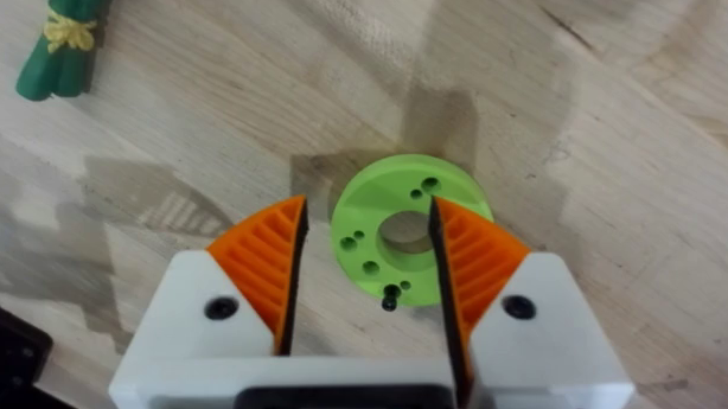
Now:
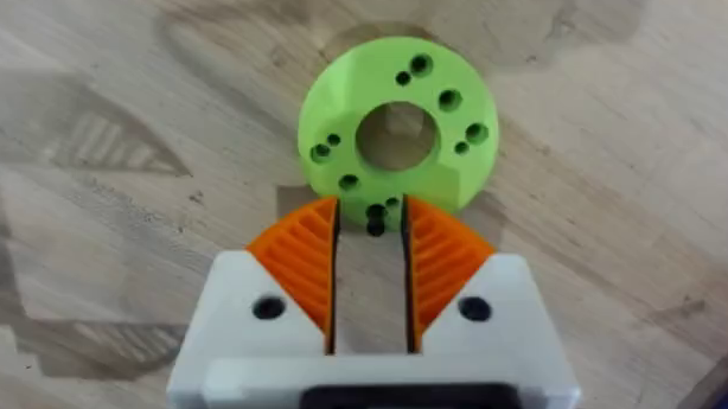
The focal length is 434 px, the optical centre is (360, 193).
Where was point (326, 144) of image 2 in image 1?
[353, 237]
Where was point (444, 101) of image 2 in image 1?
hidden
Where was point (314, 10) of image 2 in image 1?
[348, 129]
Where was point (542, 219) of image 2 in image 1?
hidden
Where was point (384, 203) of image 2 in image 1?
[399, 284]
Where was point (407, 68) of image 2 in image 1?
[420, 186]
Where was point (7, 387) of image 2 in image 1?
[108, 376]
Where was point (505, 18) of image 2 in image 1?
[509, 144]
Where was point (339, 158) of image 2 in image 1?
[363, 248]
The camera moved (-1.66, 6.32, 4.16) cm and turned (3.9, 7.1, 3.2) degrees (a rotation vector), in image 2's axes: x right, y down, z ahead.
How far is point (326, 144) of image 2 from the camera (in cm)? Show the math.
In image 1: (353, 237)
Lens distortion: small
Without the rotation = (353, 237) rotated by (-3.9, -7.1, -3.2) degrees = (302, 270)
Shift in y = 270 - 144 = 126 px
Pixels from centre = 270 - 193 = 77 px
Depth = (focal length * move down - pixels from centre * move ahead) / shift = (434 * 6.32 - 77 * 4.16) / 126 = (2742.88 - 320.32) / 126 = 2422.56 / 126 = 19.2 cm
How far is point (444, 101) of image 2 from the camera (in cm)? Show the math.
In image 1: hidden, so can't triangulate
Depth by eye: about 19.1 cm
